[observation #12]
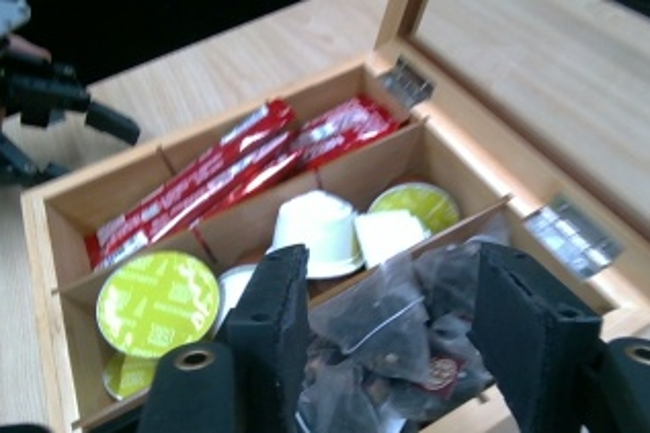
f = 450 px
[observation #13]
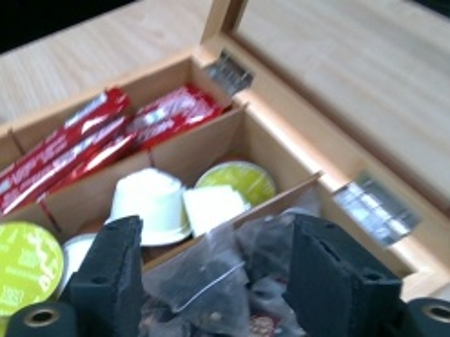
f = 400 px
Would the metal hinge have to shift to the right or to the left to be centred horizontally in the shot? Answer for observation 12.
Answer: Left
